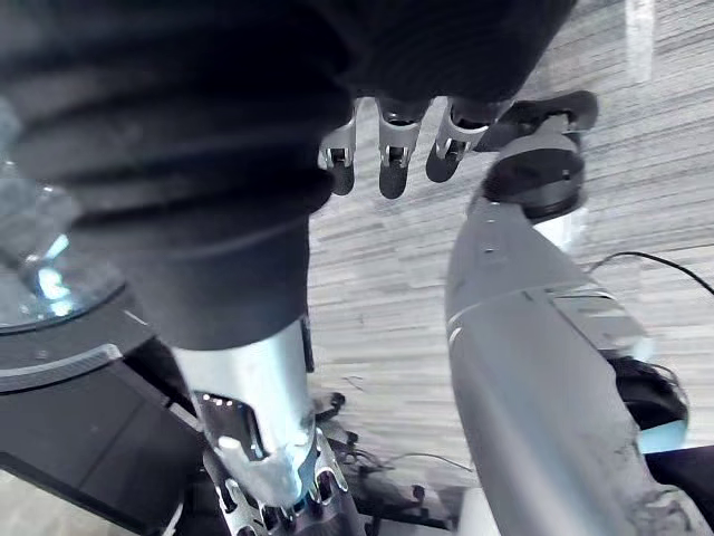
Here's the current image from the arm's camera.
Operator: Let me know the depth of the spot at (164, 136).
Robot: 5.5 centimetres.
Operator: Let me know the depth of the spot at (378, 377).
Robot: 113.7 centimetres.
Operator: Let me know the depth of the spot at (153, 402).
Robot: 120.0 centimetres.
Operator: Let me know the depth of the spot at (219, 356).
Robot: 10.5 centimetres.
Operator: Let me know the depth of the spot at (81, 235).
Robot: 7.2 centimetres.
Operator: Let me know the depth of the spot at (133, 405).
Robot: 114.1 centimetres.
